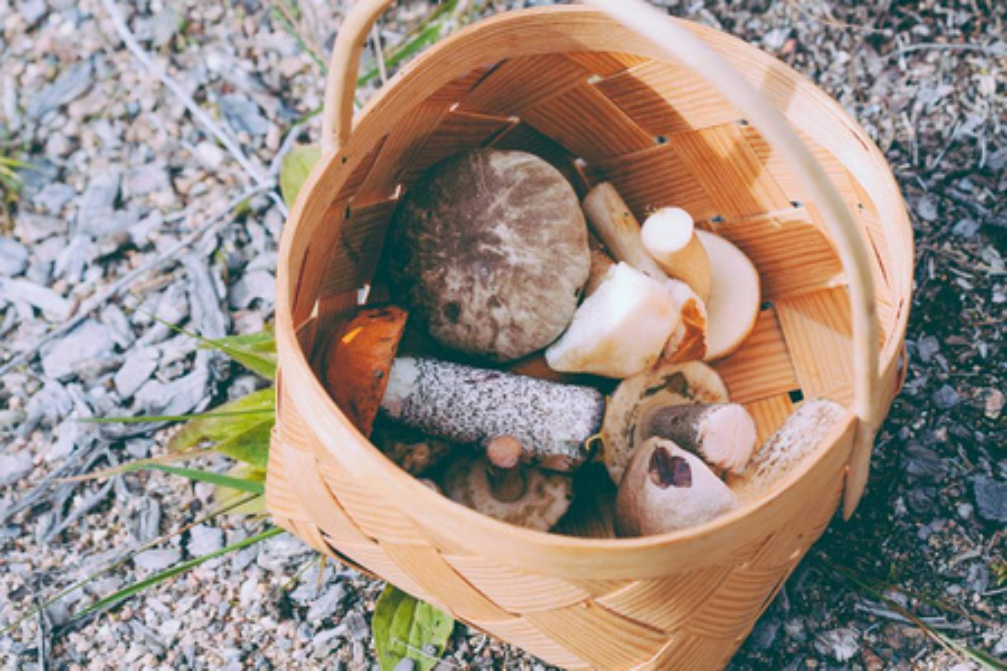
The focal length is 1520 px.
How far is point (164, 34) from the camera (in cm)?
93.7
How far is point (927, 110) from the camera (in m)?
0.861
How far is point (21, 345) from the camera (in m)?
0.846
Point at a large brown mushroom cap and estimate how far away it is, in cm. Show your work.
Location: (491, 253)
Edges: (475, 153), (506, 358)
Span in the image = √((506 - 475)² + (358 - 153)²) = 207 px
Physical span ≈ 9.9 cm
Distance from the camera = focal length × physical span / span in the image = 1520 × 9.9 / 207 = 72.7 cm
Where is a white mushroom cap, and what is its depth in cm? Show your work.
Location: (616, 327)
Edges: (556, 370), (665, 289)
Span in the image = √((665 - 556)² + (370 - 289)²) = 136 px
Physical span ≈ 6.3 cm
Distance from the camera = focal length × physical span / span in the image = 1520 × 6.3 / 136 = 70.4 cm
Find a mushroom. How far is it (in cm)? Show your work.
Location: (455, 394)
Edges: (325, 356), (596, 432)
Span in the image = √((596 - 325)² + (432 - 356)²) = 281 px
Physical span ≈ 13.1 cm
Distance from the camera = focal length × physical span / span in the image = 1520 × 13.1 / 281 = 70.9 cm
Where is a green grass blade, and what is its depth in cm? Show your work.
Location: (173, 573)
Edges: (74, 616), (280, 528)
Span in the image = √((280 - 74)² + (616 - 528)²) = 224 px
Physical span ≈ 10.9 cm
Distance from the camera = focal length × physical span / span in the image = 1520 × 10.9 / 224 = 74.0 cm
